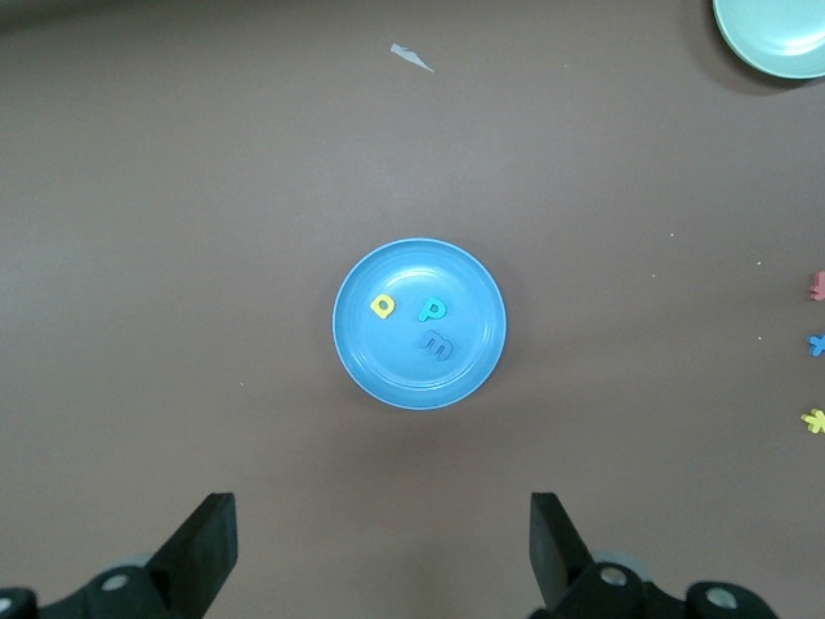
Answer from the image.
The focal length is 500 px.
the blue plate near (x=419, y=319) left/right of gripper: right
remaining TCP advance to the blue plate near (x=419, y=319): 0.425 meters
